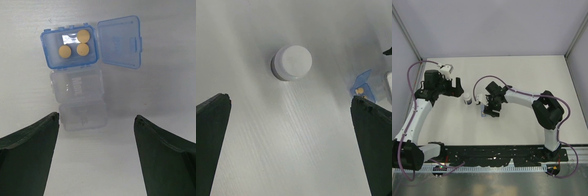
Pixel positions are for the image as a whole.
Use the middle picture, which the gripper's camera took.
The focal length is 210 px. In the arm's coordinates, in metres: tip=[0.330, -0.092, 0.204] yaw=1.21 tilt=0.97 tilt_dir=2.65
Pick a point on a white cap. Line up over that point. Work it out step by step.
White cap: pixel (291, 63)
Spot straight below the gripper: (269, 94)
Gap right in the picture: about 0.019 m
Gap up in the picture: about 0.039 m
Picture right, in the arm's axes = (cos(yaw), sin(yaw)) = (cos(1.21), sin(1.21)) = (0.353, 0.936)
Picture up, in the arm's axes = (-sin(yaw), cos(yaw)) = (-0.936, 0.353)
Move = gap right * picture right + gap up * picture up = 0.019 * (0.353, 0.936) + 0.039 * (-0.936, 0.353) = (-0.030, 0.032) m
Target = tip + move = (0.330, -0.092) + (-0.030, 0.032) = (0.300, -0.060) m
Distance to move = sqrt((-0.030)^2 + 0.032^2) = 0.044 m
Lined up to begin with (within 0.02 m)? 0.044 >= 0.02, so no
